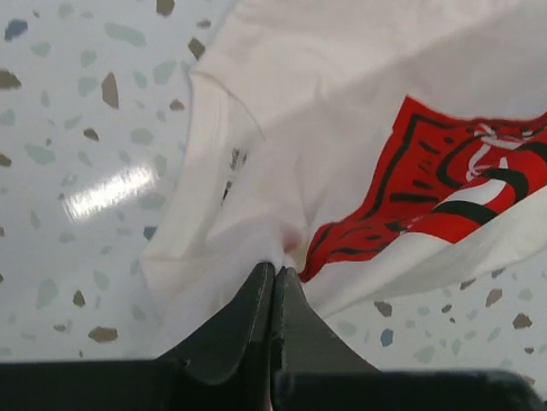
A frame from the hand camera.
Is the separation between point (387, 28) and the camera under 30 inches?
yes
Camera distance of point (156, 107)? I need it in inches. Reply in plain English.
The range from the camera to point (156, 107) is 13.6 inches.
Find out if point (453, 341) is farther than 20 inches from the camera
no
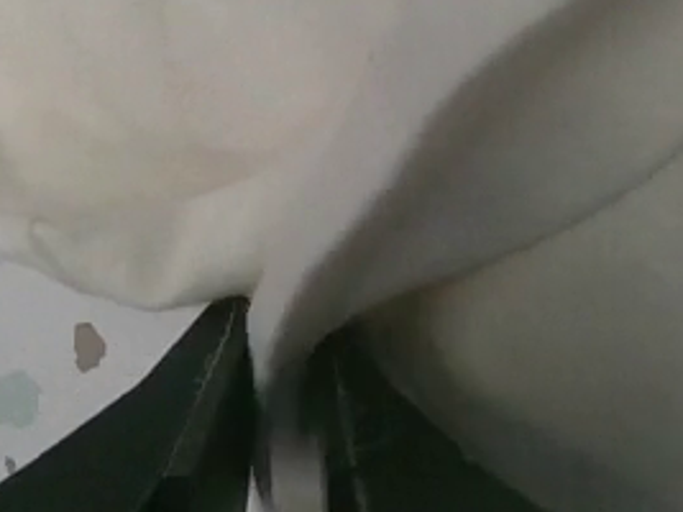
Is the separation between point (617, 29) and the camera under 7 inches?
yes
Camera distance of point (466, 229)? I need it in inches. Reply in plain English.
The range from the camera to point (466, 229) is 4.9 inches.
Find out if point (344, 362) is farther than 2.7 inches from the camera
yes
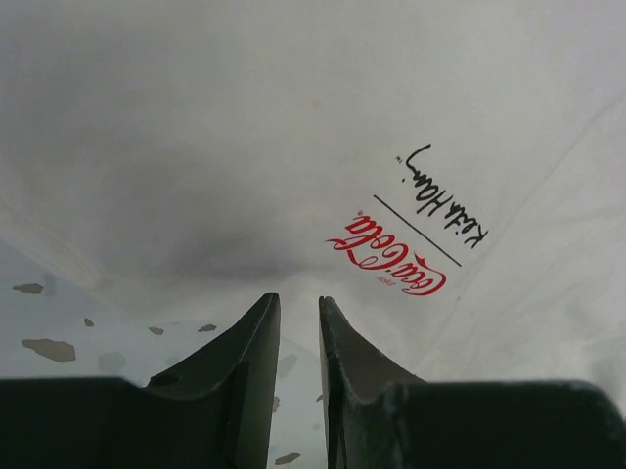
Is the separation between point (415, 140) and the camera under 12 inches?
yes
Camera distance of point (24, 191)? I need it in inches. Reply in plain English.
The range from the camera to point (24, 191) is 4.6 inches.
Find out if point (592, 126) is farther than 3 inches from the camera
yes
